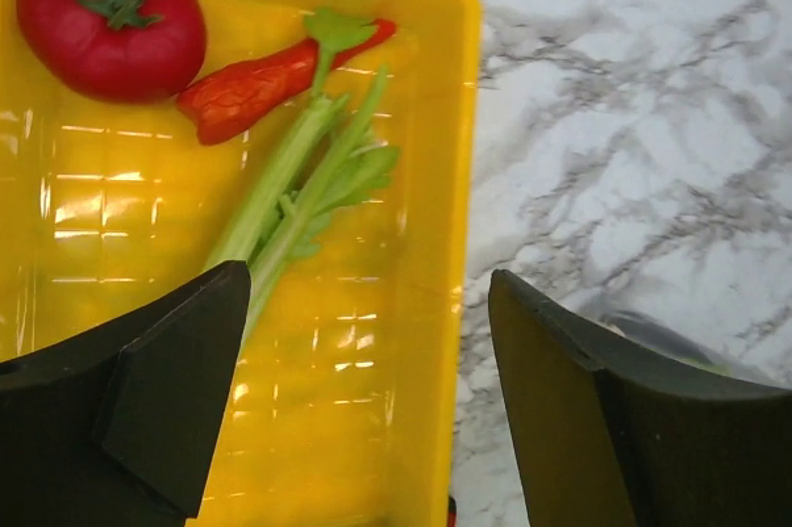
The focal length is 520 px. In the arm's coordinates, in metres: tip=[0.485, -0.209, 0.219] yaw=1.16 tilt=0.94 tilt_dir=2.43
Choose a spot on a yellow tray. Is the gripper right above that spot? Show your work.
Yellow tray: pixel (98, 204)
Spot straight below the gripper: (270, 252)
Gap right in the image ≈ -0.091 m
Gap up in the image ≈ 0.027 m
Image right, in the arm's axes = (cos(yaw), sin(yaw)) = (cos(1.16), sin(1.16)) = (0.399, 0.917)
Image up, in the arm's axes = (-sin(yaw), cos(yaw)) = (-0.917, 0.399)
Move = gap right · image right + gap up · image up = -0.091 · (0.399, 0.917) + 0.027 · (-0.917, 0.399) = (-0.061, -0.073) m
Target = tip + move = (0.485, -0.209) + (-0.061, -0.073) = (0.424, -0.282) m
Length of the move = √((-0.061)² + (-0.073)²) = 0.095 m
Lined up (within 0.02 m)? 0.095 ≥ 0.02, so no
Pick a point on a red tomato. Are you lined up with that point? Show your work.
Red tomato: pixel (109, 13)
Spot straight below the gripper: (270, 252)
Gap right in the image ≈ -0.079 m
Gap up in the image ≈ 0.111 m
Image right, in the arm's axes = (cos(yaw), sin(yaw)) = (cos(1.16), sin(1.16)) = (0.399, 0.917)
Image up, in the arm's axes = (-sin(yaw), cos(yaw)) = (-0.917, 0.399)
Move = gap right · image right + gap up · image up = -0.079 · (0.399, 0.917) + 0.111 · (-0.917, 0.399) = (-0.133, -0.028) m
Target = tip + move = (0.485, -0.209) + (-0.133, -0.028) = (0.352, -0.237) m
Length of the move = √((-0.133)² + (-0.028)²) = 0.136 m
Lined up (within 0.02 m)? 0.136 ≥ 0.02, so no
